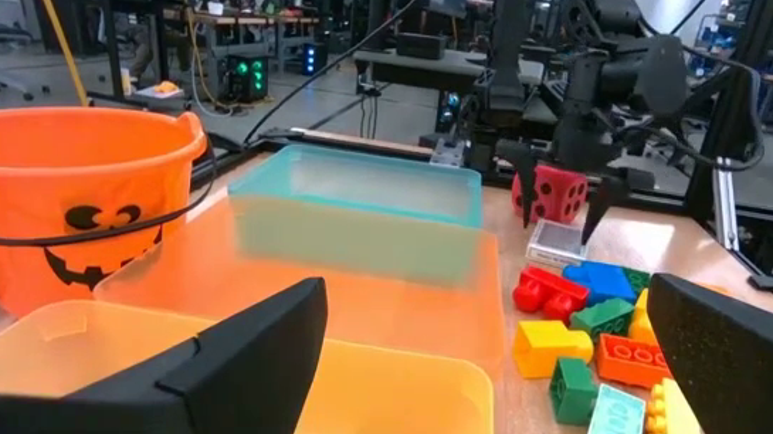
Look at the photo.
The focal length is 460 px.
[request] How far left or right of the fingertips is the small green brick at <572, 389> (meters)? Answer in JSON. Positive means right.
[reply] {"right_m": 0.076}
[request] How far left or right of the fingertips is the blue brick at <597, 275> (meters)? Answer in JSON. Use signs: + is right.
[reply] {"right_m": 0.142}
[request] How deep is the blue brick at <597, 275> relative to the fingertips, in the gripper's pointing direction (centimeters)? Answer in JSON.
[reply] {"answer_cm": 30.7}
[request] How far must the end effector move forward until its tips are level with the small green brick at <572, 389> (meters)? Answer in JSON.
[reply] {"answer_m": 0.149}
